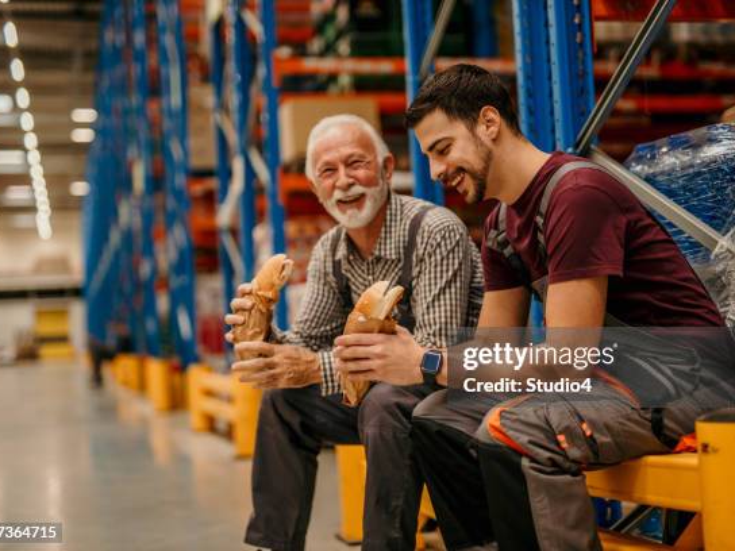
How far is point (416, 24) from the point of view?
4.05m

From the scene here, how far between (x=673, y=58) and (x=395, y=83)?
1926 millimetres

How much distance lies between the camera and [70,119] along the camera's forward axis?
85.1 feet

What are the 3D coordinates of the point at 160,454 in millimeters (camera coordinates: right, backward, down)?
(-1369, -6020, 1182)

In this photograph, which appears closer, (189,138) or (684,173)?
(684,173)

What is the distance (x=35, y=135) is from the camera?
27.9 metres

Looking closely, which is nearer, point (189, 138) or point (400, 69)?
point (400, 69)

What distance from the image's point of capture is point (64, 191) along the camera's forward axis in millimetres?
37700

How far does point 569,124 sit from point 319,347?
1.10m

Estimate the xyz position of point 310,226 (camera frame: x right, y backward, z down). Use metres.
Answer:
(-0.44, -6.92, -0.38)

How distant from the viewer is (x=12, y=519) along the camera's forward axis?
13.0 feet

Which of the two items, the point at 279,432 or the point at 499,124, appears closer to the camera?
the point at 499,124

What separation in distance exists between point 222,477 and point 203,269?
278 inches

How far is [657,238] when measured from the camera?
199 centimetres

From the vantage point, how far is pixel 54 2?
57.4ft

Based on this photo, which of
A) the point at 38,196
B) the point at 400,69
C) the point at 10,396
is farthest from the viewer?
the point at 38,196

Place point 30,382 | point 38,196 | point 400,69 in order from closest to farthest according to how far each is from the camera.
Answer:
point 400,69 → point 30,382 → point 38,196

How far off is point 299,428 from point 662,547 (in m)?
1.11

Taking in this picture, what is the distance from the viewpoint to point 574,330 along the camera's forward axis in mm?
1872

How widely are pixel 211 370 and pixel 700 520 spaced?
6235 millimetres

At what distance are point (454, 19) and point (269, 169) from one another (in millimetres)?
2172

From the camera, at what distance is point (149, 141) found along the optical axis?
1127cm

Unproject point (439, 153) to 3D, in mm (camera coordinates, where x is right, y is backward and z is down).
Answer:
(172, -2167, -291)
